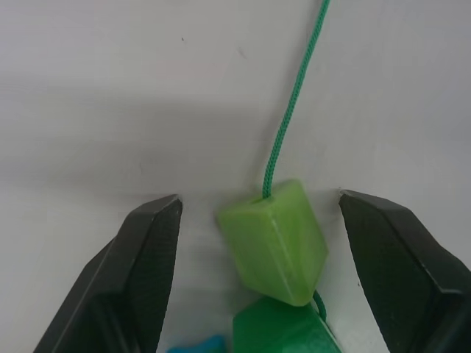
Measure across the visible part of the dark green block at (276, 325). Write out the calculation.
Actual size ≈ 3.0 cm
Edges: (232, 325), (327, 325)
Apparent size = 327 − 232 = 95 px
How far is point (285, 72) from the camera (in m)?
0.10
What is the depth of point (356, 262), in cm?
8.6
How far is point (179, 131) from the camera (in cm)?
9.9
